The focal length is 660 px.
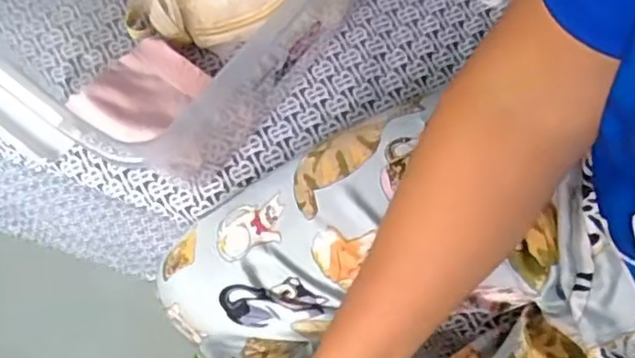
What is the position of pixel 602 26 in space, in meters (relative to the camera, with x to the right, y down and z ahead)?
(0.126, -0.068, 0.289)

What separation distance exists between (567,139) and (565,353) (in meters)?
0.17

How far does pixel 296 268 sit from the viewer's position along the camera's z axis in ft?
1.60

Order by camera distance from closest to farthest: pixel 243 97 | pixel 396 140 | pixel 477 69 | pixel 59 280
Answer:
pixel 477 69 → pixel 396 140 → pixel 243 97 → pixel 59 280

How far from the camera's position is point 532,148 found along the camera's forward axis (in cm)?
35.2

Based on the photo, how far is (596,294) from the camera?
43.4 cm

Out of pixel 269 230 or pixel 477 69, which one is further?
pixel 269 230

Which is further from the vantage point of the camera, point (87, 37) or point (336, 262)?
point (87, 37)

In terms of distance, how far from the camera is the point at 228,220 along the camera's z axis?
1.669ft

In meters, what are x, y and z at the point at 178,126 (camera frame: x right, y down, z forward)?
(-0.121, -0.046, 0.578)

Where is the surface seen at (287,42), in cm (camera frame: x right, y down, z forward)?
(-2.8, -12.7, 61.2)

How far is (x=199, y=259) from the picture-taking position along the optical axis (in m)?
0.51

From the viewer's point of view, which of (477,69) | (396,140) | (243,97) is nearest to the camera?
(477,69)

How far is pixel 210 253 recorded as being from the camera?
1.650 ft

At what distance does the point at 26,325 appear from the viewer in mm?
1011

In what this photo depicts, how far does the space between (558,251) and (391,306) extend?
0.13 metres

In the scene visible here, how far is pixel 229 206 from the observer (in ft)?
1.70

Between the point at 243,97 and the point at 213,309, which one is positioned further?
the point at 243,97

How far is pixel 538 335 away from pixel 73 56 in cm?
47.4

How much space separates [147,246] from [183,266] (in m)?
0.27

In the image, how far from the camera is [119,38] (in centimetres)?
63.4

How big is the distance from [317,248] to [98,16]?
33.1cm

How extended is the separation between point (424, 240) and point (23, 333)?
0.83m
